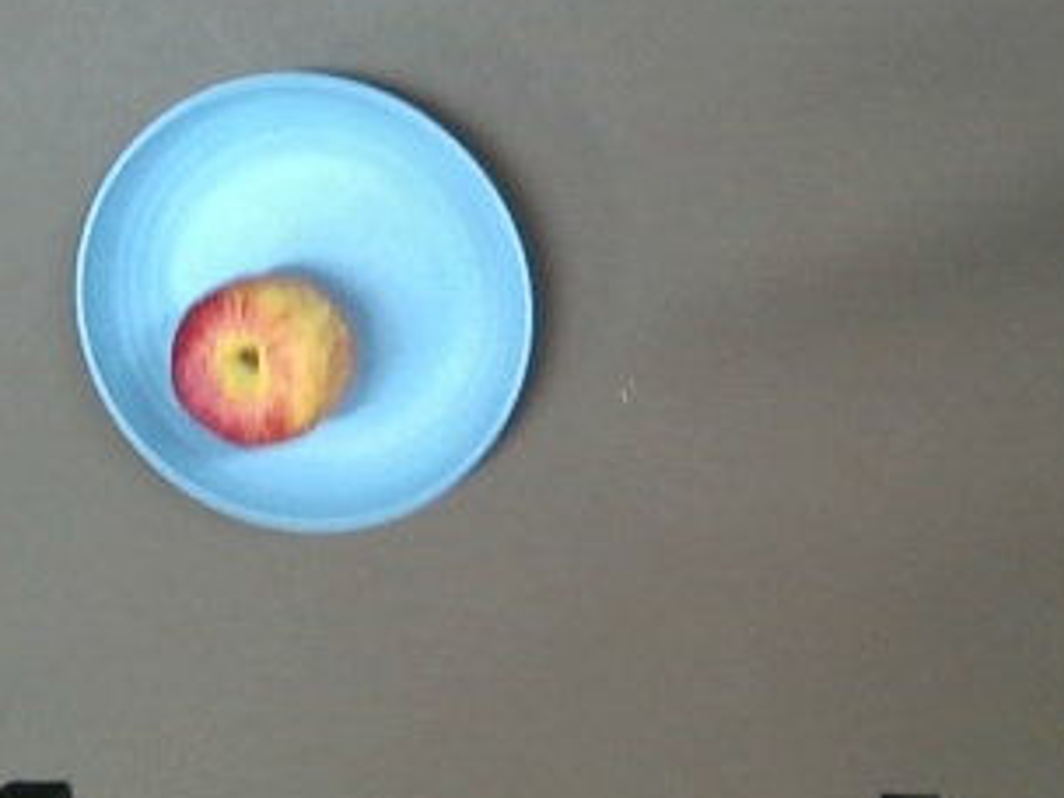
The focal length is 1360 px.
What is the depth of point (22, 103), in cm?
59.6
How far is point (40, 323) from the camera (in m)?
0.620
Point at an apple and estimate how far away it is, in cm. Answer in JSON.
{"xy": [260, 348], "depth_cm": 55.3}
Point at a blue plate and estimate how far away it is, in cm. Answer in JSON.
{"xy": [309, 173], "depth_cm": 59.1}
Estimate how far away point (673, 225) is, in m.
0.590
